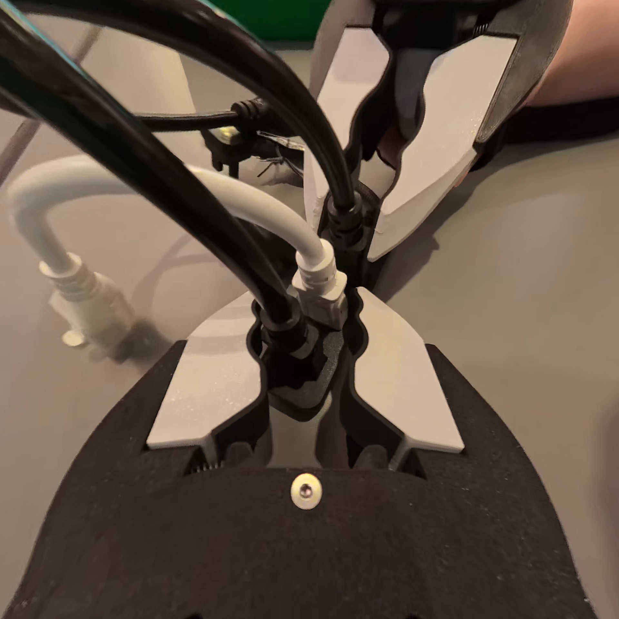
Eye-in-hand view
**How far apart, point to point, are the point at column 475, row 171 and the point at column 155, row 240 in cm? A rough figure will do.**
About 26 cm

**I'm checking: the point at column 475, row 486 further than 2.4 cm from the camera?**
Yep

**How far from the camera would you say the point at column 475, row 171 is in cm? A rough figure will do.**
About 22 cm

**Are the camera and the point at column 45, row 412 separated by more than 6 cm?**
Yep

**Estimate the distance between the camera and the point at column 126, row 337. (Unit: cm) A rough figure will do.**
About 17 cm

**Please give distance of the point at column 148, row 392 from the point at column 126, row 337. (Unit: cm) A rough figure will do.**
About 12 cm

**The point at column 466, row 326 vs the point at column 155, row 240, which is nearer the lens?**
The point at column 466, row 326

